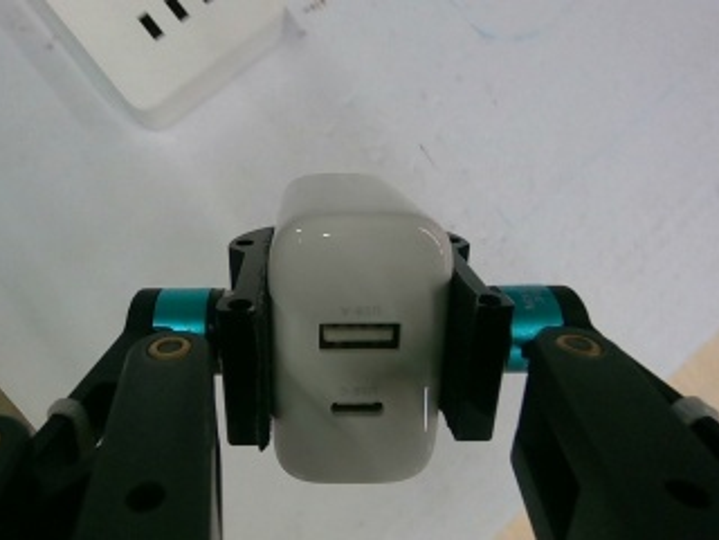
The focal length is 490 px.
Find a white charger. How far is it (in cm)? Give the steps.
Position in the image: (360, 253)
Edge pixels: (272, 322), (444, 338)
Apparent size = √((444 - 272)² + (338 - 322)²) = 173 px
Actual size ≈ 3.2 cm
Depth = focal length · actual size / apparent size = 490 · 3.2 / 173 = 9.1 cm
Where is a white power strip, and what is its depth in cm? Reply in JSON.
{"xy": [169, 48], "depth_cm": 21.3}
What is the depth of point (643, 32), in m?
0.269
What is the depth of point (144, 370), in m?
0.069
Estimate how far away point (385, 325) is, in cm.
9.0
